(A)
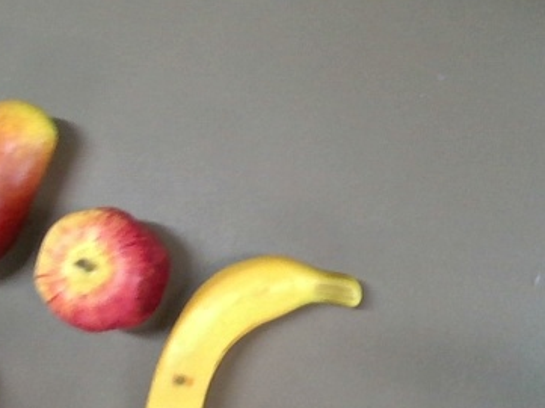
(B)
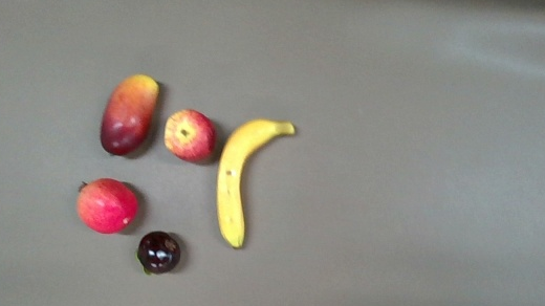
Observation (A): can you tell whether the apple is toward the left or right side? left
